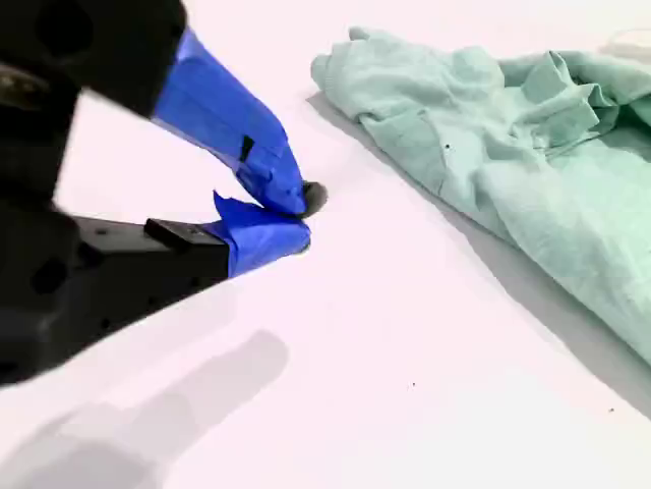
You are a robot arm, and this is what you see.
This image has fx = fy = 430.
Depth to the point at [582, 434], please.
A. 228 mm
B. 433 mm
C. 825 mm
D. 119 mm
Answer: D
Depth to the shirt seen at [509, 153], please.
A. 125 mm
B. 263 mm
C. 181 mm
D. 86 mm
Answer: C
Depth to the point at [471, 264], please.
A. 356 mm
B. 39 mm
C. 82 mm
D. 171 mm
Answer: D
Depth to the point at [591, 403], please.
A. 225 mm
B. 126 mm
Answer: B
